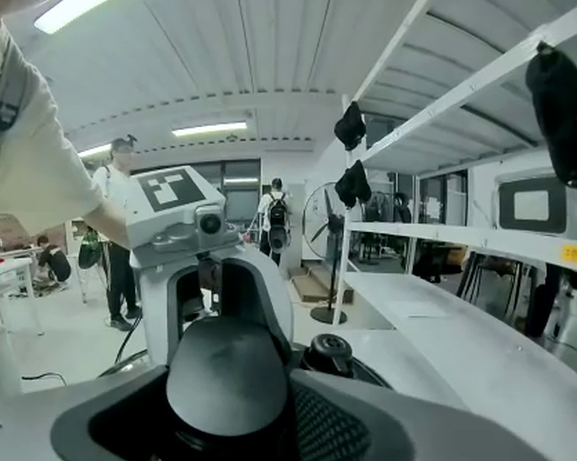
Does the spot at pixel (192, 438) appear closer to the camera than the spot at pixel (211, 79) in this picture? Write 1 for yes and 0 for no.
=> 1
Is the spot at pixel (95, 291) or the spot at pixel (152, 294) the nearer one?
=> spot at pixel (152, 294)
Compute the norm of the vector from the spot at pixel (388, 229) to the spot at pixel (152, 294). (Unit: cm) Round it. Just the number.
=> 109
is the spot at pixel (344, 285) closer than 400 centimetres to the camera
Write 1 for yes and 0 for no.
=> 1
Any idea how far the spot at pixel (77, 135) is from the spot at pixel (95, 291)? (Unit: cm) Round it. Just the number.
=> 297
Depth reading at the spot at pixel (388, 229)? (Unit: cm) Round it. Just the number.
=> 104
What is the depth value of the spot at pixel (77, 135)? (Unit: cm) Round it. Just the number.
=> 255
